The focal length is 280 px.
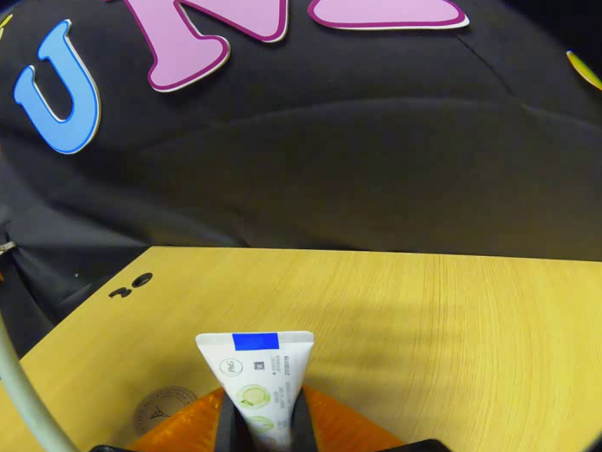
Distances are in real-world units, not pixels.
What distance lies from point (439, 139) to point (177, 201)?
16.07 inches

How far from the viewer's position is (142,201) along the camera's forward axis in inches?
18.75

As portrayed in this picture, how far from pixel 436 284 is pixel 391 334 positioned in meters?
0.10

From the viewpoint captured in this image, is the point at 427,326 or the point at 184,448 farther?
the point at 427,326

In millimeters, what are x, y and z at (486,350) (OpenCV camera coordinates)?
(182, 119, 192)

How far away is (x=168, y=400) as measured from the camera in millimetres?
217

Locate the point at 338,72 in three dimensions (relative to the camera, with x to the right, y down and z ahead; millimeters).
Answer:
(41, -162, 219)

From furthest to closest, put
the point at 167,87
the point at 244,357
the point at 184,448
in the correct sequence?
the point at 167,87 → the point at 244,357 → the point at 184,448

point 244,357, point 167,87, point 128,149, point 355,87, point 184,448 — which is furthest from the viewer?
point 128,149

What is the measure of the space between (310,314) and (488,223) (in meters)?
0.25

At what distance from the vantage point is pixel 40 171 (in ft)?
1.54

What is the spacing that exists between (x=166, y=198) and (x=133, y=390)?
0.36 m

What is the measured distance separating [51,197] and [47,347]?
469 millimetres

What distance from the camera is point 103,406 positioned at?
0.20 meters

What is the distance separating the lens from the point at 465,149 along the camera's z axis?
23.0 centimetres

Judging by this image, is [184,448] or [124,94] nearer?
[184,448]

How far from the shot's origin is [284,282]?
0.38 metres

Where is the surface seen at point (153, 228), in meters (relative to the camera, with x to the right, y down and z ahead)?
(-0.329, -0.003, 0.560)

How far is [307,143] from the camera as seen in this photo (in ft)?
0.94

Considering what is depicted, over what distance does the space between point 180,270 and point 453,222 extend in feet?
1.58

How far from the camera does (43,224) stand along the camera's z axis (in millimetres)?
561

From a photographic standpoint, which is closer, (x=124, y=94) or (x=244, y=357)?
(x=244, y=357)

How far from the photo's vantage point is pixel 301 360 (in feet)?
0.33
